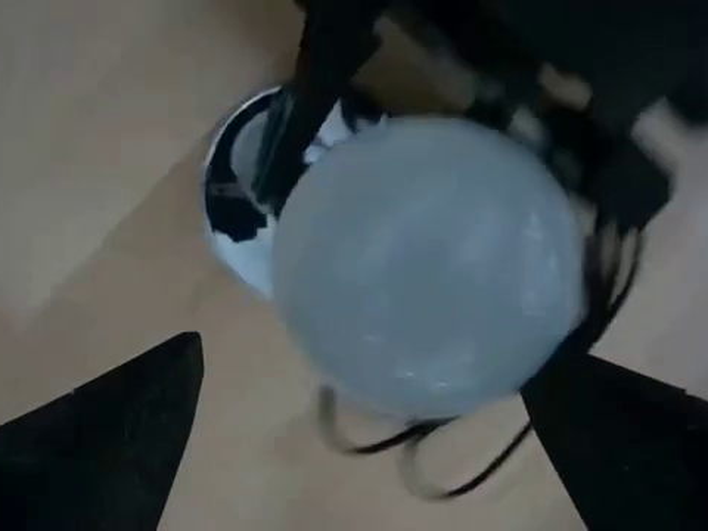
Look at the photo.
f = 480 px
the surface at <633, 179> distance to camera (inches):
7.0
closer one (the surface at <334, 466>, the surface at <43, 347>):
surface at <43, 347>
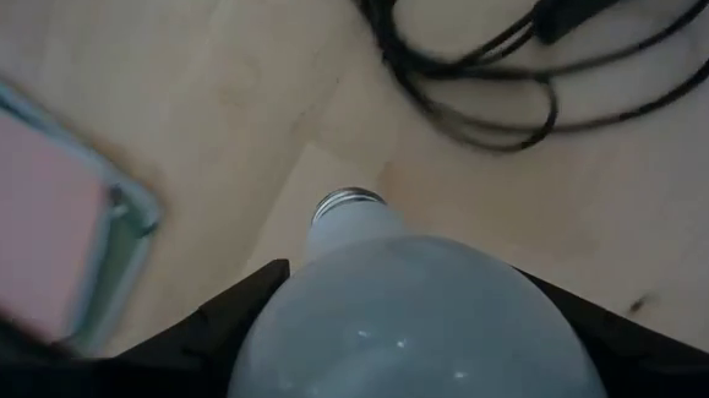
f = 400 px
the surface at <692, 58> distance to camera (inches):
7.2
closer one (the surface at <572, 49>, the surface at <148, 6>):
surface at <572, 49>
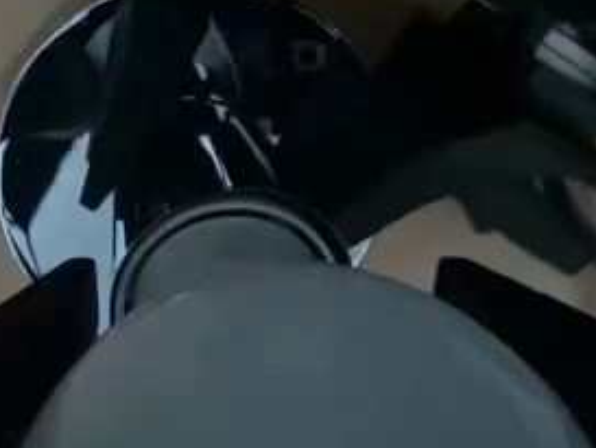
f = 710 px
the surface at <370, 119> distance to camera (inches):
6.6
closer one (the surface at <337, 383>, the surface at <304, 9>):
surface at <337, 383>
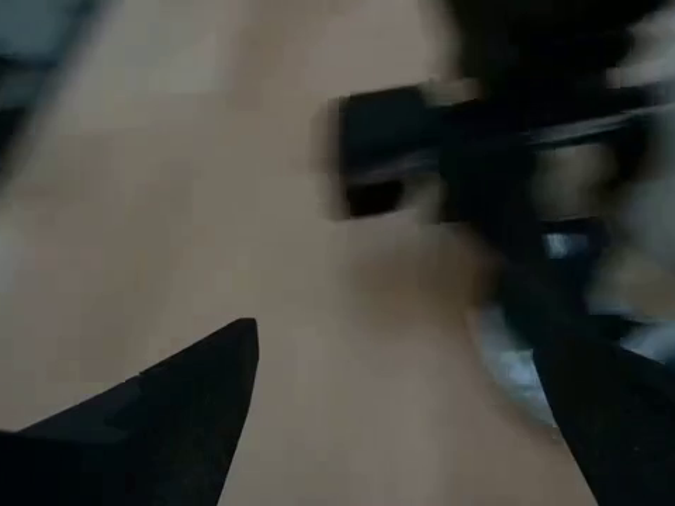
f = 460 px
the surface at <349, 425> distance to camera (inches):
7.3
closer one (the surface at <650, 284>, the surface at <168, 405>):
surface at <168, 405>
